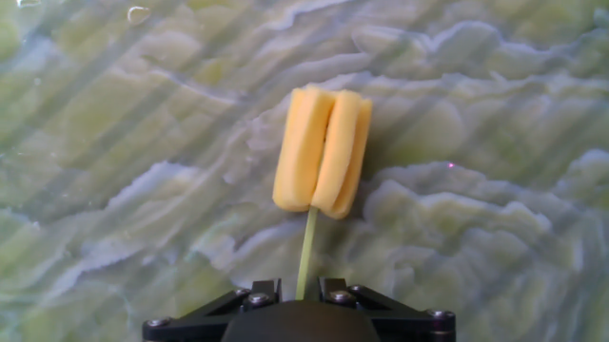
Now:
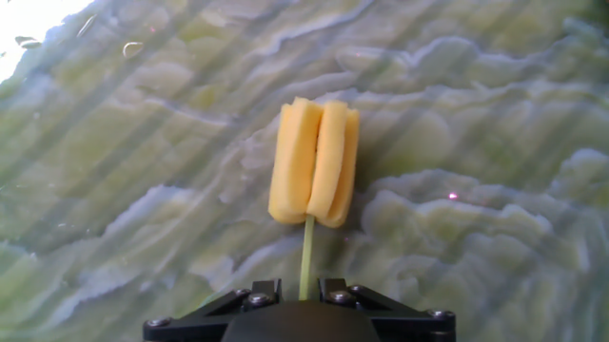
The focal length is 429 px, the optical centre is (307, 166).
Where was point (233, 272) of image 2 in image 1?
[235, 251]
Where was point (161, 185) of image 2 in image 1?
[165, 162]
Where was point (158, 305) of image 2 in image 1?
[160, 279]
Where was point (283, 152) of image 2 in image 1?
[291, 141]
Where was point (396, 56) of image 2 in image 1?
[415, 39]
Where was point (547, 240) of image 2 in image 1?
[545, 239]
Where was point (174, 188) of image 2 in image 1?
[178, 165]
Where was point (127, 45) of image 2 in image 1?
[131, 9]
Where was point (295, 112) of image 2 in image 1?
[307, 100]
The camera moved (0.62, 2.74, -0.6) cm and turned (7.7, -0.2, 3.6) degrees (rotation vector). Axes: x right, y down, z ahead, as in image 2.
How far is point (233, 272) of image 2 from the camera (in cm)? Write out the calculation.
Same point in image 1: (235, 251)
Lens distortion: small
Corrected for the turn = (235, 251) rotated by (-7.7, 0.2, -3.6) degrees = (241, 317)
Shift in y = 317 - 272 = 45 px
Pixels from centre = 317 - 166 = 151 px
Depth = (focal length * move down - pixels from centre * move ahead) / shift = (429 * 2.74 - 151 * (-0.6)) / 45 = (1175.46 - (-90.6)) / 45 = 1266.06 / 45 = 28.1 cm
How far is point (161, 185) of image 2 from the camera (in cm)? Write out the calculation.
Same point in image 1: (165, 162)
Lens distortion: small
Corrected for the turn = (165, 162) rotated by (-7.7, 0.2, -3.6) degrees = (167, 229)
Shift in y = 229 - 185 = 44 px
Pixels from centre = 229 - 166 = 63 px
Depth = (focal length * move down - pixels from centre * move ahead) / shift = (429 * 2.74 - 63 * (-0.6)) / 44 = (1175.46 - (-37.8)) / 44 = 1213.26 / 44 = 27.6 cm
